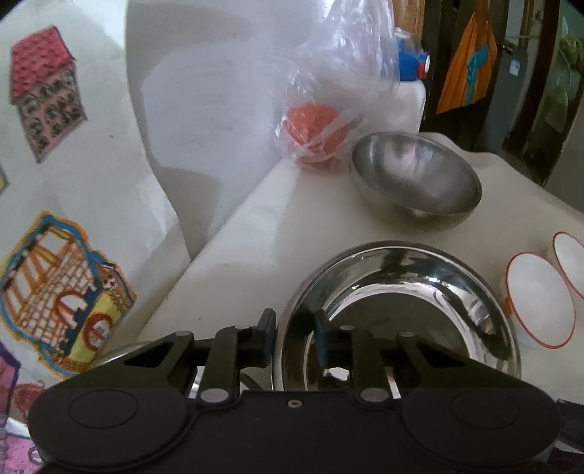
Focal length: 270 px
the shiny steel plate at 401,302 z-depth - 6.6 inches
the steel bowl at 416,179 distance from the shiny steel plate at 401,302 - 5.6 inches
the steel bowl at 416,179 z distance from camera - 9.8 inches
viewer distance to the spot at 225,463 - 1.5 inches
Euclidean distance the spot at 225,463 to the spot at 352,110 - 10.5 inches
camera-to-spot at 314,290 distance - 6.1 inches
